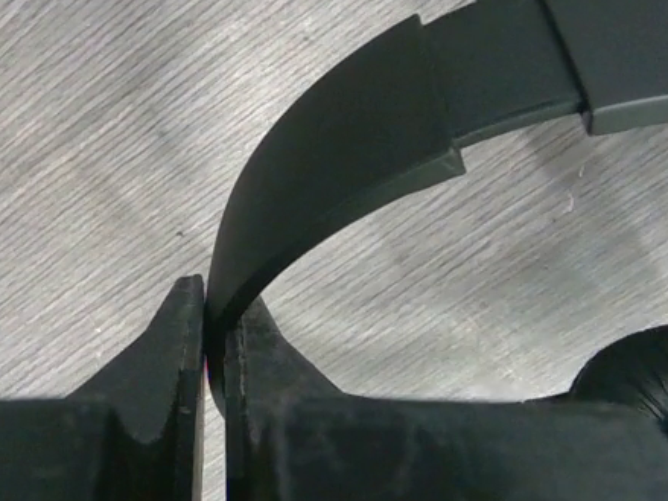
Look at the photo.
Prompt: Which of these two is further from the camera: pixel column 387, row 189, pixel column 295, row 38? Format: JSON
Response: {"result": "pixel column 295, row 38"}

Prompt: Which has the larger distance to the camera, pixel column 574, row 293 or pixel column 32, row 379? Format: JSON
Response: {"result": "pixel column 574, row 293"}

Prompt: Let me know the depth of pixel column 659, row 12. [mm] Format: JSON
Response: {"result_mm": 78}

